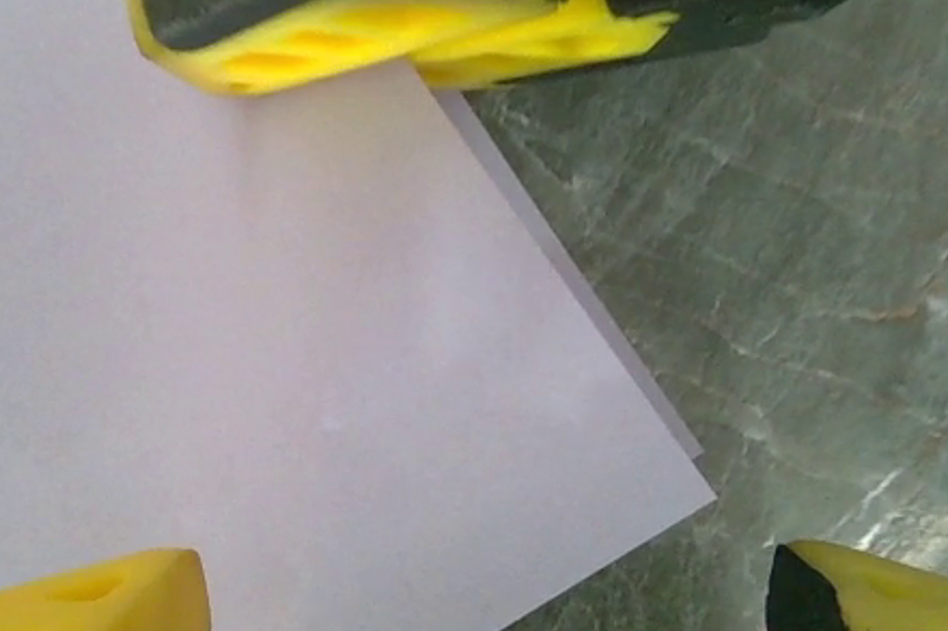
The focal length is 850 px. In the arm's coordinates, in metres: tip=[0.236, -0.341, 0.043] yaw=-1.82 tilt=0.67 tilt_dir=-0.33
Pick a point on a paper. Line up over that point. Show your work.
Paper: at (261, 334)
Where the gripper would land: (472, 567)
Gap right in the image: about -0.030 m
Gap up in the image: about 0.033 m
Image right, in the arm's axes = (cos(yaw), sin(yaw)) = (cos(-1.82), sin(-1.82)) = (-0.247, -0.969)
Image up, in the arm's axes = (-sin(yaw), cos(yaw)) = (0.969, -0.247)
Move = gap right * image right + gap up * image up = -0.030 * (-0.247, -0.969) + 0.033 * (0.969, -0.247) = (0.039, 0.021) m
Target = tip + move = (0.236, -0.341) + (0.039, 0.021) = (0.275, -0.320) m
Distance to move = sqrt(0.039^2 + 0.021^2) = 0.044 m
Lined up before the move (within 0.02 m)? 0.044 >= 0.02, so no
